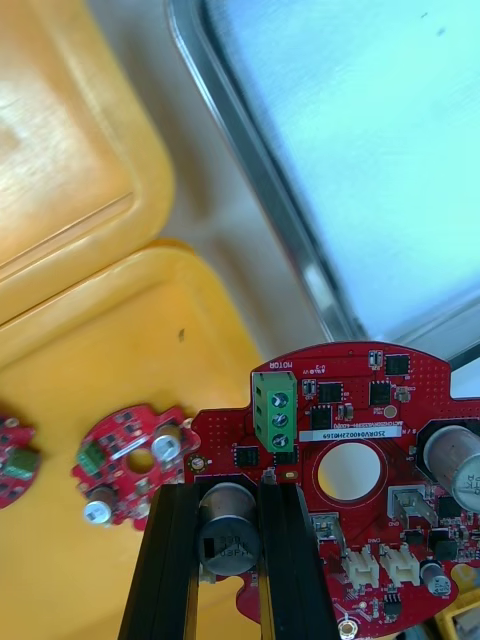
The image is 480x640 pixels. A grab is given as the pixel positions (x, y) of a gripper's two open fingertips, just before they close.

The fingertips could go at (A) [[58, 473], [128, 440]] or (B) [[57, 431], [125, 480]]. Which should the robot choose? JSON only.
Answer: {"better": "A", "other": "slips"}

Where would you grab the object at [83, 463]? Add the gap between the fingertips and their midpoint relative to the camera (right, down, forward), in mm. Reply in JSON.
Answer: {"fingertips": [[69, 469], [116, 444]], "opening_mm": 35, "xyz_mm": [-87, 93, 248]}

